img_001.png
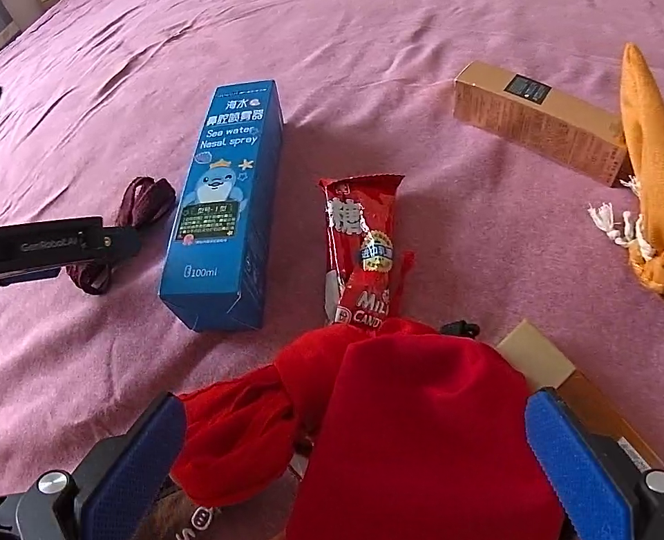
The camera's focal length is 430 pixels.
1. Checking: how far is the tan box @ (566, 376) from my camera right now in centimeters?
Approximately 16.7 centimetres
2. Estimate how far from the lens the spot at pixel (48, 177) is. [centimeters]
Approximately 37.8 centimetres
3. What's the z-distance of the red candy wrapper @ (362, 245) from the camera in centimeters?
Approximately 22.9 centimetres
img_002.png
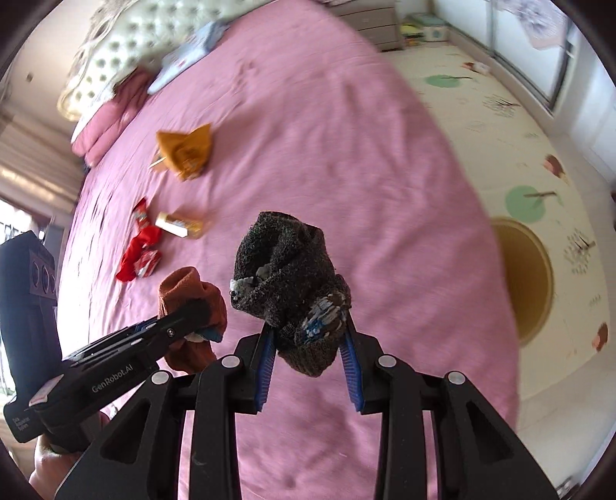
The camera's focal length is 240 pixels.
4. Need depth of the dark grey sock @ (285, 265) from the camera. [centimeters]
Approximately 10.3 centimetres
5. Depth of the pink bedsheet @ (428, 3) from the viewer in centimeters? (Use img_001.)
Approximately 41.6 centimetres
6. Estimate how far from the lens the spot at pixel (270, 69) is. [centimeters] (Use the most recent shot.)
Approximately 43.9 centimetres
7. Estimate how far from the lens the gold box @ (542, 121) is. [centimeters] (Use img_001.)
Approximately 24.0 centimetres
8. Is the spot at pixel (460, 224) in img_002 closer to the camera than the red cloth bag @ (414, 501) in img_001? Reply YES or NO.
NO
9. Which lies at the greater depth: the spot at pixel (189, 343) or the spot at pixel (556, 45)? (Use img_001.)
The spot at pixel (556, 45)
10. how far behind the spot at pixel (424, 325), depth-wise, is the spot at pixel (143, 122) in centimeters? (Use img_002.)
Approximately 57.9 centimetres
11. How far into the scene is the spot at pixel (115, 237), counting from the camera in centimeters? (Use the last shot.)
Approximately 52.3 centimetres
